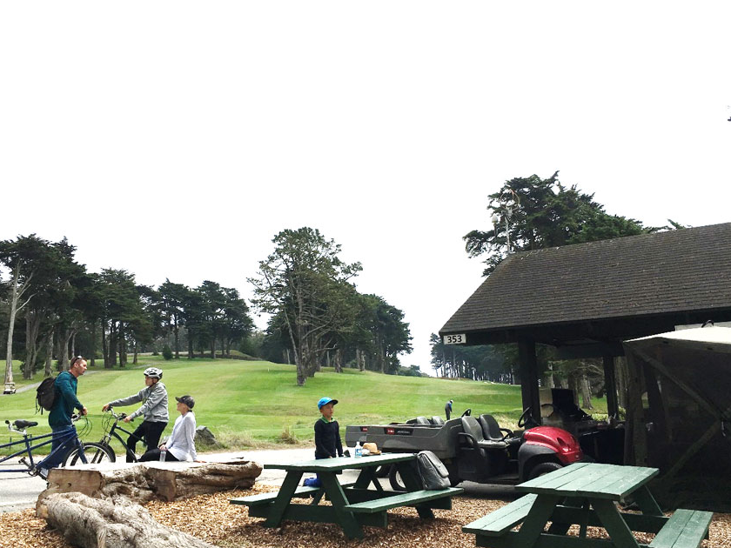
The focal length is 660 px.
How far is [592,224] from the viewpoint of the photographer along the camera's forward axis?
43420 mm

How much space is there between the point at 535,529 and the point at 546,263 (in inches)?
500

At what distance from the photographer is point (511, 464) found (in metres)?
10.0

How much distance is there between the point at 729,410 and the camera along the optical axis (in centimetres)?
836

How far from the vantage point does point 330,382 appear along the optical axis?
199 feet

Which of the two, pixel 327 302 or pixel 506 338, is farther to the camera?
pixel 327 302

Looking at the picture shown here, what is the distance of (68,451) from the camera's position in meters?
9.83

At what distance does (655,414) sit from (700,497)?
1.13 m

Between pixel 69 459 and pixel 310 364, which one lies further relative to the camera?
pixel 310 364

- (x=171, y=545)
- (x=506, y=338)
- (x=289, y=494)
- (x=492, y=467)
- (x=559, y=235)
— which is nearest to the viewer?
(x=171, y=545)

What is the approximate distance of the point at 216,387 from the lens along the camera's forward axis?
51889mm

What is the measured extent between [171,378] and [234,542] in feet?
182

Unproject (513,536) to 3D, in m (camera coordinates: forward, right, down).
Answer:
(5.22, 1.18, 2.09)

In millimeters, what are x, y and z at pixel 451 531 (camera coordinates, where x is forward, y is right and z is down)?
(6639, 869, 2620)

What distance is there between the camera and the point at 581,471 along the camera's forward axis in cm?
614

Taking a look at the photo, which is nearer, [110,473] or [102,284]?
[110,473]

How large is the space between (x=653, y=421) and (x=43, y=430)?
62.4ft

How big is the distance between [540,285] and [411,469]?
9177 millimetres

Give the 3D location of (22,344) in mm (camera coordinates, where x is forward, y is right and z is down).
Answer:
(67571, -35774, 7403)

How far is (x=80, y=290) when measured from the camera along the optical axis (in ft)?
219

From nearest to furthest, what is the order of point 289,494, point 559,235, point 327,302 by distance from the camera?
point 289,494, point 559,235, point 327,302

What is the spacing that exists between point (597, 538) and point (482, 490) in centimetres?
581

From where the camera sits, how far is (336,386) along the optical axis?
56.9 metres
